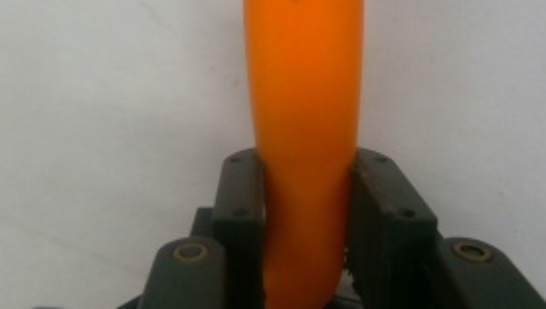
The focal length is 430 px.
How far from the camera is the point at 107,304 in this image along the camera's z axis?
0.482ft

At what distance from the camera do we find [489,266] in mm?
67

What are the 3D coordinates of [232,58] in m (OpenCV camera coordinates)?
(-0.013, -0.031, 0.139)

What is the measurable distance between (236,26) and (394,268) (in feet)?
0.308

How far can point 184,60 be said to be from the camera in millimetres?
142

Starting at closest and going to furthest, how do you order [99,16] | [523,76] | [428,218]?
[428,218] < [523,76] < [99,16]

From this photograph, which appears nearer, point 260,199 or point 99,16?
point 260,199

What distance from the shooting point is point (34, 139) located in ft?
0.495

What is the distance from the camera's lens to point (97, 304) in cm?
14.8

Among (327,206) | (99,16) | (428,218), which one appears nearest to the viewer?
(428,218)

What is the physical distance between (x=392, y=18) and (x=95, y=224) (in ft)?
0.389

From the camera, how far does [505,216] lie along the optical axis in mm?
127

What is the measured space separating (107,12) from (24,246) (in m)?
0.088

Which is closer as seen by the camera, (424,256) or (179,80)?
(424,256)

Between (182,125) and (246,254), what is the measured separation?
7.7 cm

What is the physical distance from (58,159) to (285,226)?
0.096m

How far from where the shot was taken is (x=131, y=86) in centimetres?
14.5

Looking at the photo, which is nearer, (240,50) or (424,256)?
(424,256)

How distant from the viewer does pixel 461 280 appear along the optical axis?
0.210 ft

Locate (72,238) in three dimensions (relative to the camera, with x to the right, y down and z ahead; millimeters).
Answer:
(-70, 29, 149)

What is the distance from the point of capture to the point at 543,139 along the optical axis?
4.94 inches

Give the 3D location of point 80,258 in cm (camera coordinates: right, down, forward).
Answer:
(-6.7, 3.6, 14.8)

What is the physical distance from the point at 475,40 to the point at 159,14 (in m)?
0.100
